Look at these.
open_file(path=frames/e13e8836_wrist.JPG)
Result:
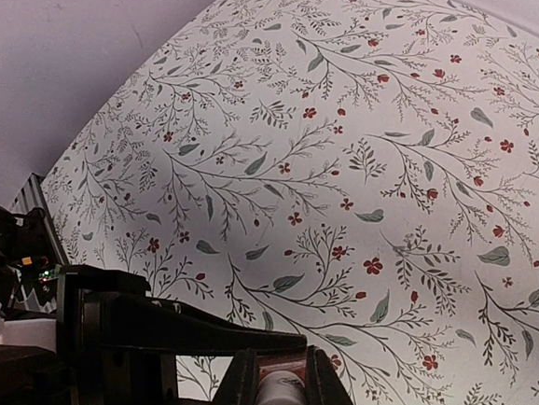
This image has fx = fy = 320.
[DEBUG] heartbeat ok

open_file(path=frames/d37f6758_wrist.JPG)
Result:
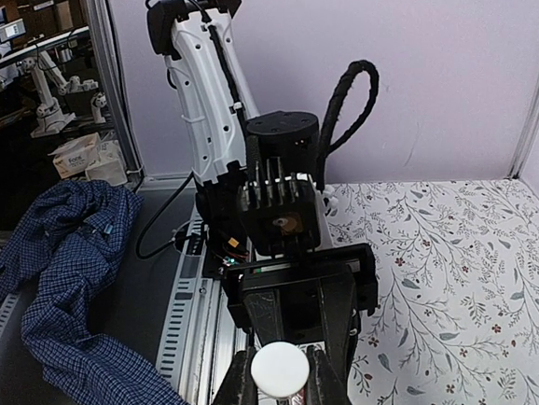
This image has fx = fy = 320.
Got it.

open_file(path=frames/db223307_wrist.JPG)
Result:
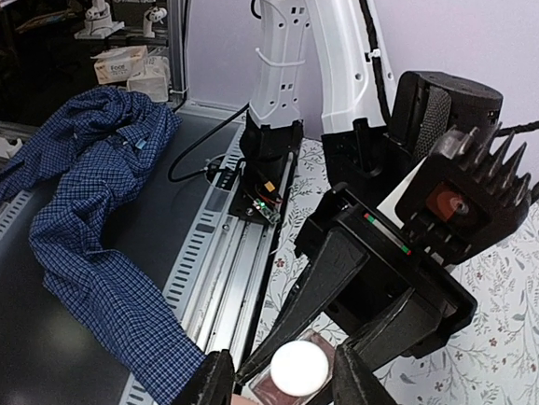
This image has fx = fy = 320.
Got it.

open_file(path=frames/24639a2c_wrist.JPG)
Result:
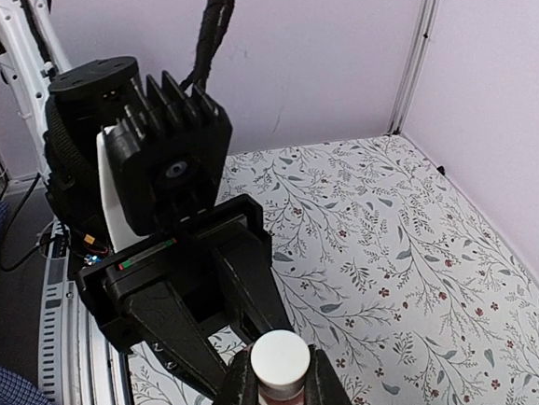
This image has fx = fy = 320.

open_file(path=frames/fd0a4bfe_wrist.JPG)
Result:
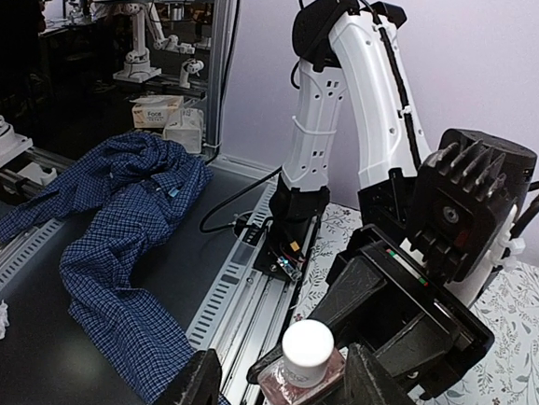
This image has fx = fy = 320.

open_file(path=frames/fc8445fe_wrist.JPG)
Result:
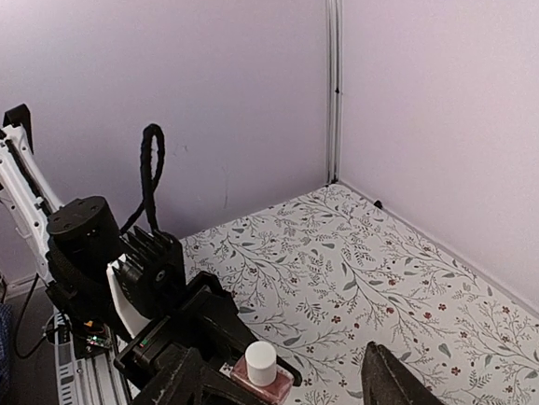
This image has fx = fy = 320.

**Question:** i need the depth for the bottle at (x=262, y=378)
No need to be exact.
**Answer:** 15 cm

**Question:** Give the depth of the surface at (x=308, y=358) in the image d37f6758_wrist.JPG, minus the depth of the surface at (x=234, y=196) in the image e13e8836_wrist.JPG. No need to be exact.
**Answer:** -28 cm

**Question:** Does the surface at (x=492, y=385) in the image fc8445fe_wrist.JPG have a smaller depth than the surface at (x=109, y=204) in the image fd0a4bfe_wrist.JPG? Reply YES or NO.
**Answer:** YES

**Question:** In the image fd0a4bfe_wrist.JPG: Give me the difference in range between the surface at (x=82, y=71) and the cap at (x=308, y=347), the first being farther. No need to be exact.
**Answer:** 258 cm

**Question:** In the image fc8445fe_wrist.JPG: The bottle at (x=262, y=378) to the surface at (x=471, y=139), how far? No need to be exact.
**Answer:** 61 cm

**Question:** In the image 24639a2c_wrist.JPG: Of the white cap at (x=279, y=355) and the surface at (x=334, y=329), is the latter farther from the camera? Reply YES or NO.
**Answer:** YES

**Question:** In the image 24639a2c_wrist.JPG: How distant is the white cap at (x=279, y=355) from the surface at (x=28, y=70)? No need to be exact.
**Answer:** 30 cm

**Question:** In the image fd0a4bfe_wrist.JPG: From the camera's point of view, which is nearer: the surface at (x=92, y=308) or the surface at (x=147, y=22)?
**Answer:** the surface at (x=92, y=308)

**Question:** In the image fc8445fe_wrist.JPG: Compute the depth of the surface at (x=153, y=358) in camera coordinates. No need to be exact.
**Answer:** 17 cm

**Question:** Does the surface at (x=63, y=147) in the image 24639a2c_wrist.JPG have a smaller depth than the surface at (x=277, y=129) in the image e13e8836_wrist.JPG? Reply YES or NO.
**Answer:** YES

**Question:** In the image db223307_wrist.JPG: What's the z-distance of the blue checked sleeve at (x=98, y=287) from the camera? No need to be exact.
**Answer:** 34 cm

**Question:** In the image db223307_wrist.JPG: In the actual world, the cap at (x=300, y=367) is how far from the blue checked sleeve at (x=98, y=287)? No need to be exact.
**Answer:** 35 cm

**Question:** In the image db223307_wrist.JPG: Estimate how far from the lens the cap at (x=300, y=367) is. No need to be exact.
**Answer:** 8 cm

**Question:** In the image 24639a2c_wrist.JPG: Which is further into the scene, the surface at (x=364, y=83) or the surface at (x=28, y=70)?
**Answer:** the surface at (x=364, y=83)

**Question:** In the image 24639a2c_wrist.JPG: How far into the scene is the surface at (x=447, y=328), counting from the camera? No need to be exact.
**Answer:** 41 cm

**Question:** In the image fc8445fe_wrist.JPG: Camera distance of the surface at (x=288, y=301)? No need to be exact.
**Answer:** 59 cm

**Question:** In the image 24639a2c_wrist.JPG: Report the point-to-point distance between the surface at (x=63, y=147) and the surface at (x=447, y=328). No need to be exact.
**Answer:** 51 cm

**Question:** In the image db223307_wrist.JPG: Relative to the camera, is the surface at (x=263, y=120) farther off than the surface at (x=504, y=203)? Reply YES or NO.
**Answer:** YES

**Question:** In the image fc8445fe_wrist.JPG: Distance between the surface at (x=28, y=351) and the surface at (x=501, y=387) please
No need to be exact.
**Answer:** 87 cm

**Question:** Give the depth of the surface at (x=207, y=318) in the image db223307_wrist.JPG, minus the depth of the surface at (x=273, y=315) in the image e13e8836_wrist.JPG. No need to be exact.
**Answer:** 10 cm

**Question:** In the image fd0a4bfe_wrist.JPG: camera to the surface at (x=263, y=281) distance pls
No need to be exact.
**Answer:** 52 cm

